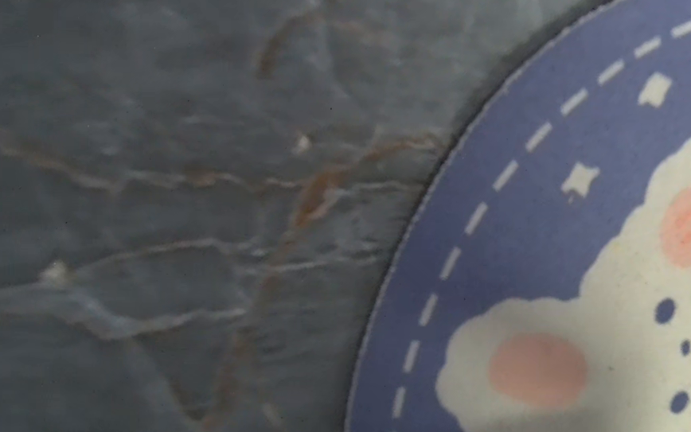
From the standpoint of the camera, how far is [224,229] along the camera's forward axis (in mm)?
84

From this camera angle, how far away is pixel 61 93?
7.9cm

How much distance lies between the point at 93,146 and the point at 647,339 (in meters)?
0.093

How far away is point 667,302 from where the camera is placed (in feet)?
0.300

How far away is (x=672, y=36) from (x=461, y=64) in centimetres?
3.8

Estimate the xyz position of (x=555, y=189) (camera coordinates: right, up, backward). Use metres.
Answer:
(0.035, 0.005, -0.085)

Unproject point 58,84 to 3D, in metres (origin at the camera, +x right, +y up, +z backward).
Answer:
(-0.032, 0.014, -0.079)

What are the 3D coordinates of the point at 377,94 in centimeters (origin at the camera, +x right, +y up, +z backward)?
(0.5, 1.6, -8.2)

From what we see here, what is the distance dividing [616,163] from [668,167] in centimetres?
1.1

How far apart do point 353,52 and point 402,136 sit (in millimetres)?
13

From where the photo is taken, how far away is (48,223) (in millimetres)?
82

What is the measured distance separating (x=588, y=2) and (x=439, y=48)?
0.026 metres

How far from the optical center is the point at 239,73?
0.080 metres

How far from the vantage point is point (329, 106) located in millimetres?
82

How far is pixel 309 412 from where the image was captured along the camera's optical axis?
0.092 meters

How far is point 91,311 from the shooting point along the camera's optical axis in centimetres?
8.5

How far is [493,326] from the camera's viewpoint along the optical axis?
0.089 m

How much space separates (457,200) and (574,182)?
21 millimetres
